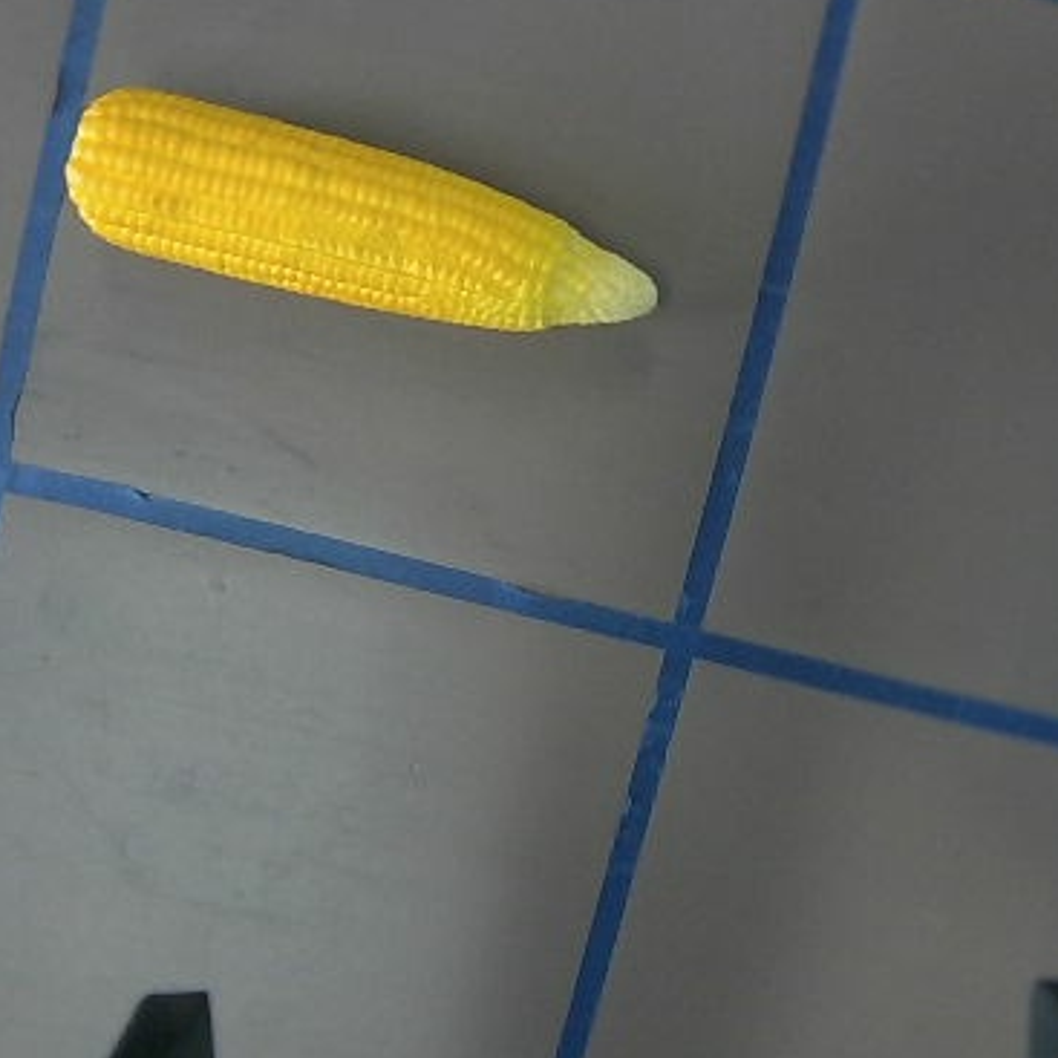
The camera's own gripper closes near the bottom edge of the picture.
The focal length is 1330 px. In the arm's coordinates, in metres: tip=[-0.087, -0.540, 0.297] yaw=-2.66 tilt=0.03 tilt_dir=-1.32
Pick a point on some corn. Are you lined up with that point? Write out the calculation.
Corn: at (183, 180)
Where the gripper would land: (537, 639)
Gap right in the image ≈ -0.107 m
Gap up in the image ≈ 0.147 m
Image right, in the arm's axes = (cos(yaw), sin(yaw)) = (cos(-2.66), sin(-2.66)) = (-0.886, -0.463)
Image up, in the arm's axes = (-sin(yaw), cos(yaw)) = (0.463, -0.886)
Move = gap right × image right + gap up × image up = -0.107 × (-0.886, -0.463) + 0.147 × (0.463, -0.886) = (0.163, -0.081) m
Target = tip + move = (-0.087, -0.540) + (0.163, -0.081) = (0.076, -0.621) m
Length of the move = √(0.163² + (-0.081)²) = 0.182 m
Lined up (within 0.02 m)? 0.182 ≥ 0.02, so no
